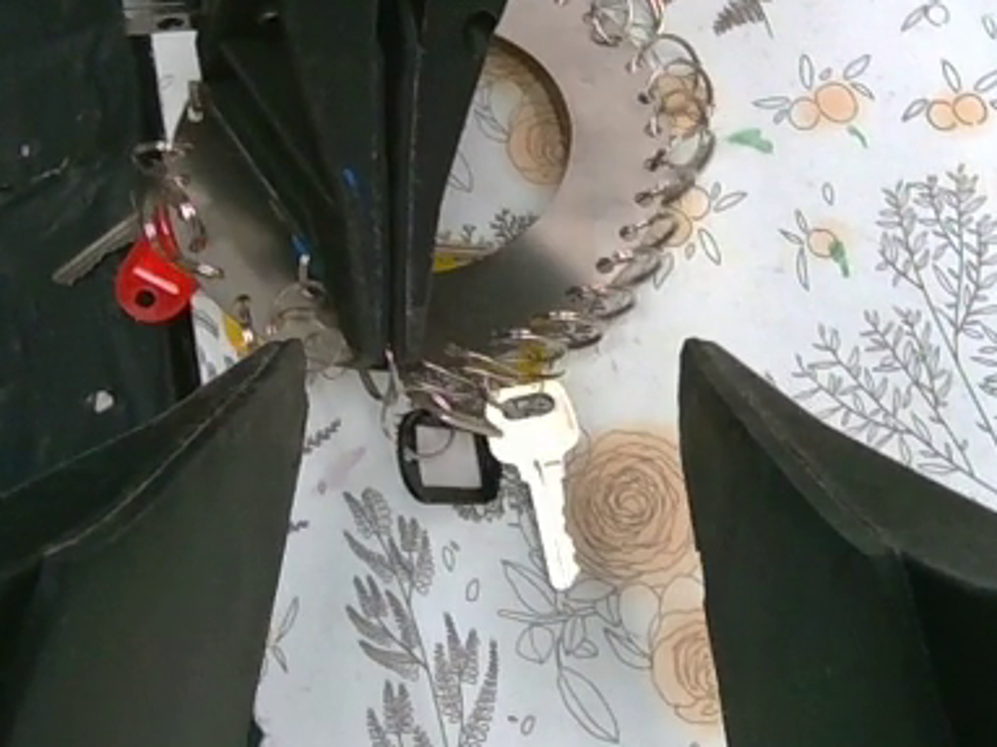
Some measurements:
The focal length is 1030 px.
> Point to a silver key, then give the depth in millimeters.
(550,498), 260 mm
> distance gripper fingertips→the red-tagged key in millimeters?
171
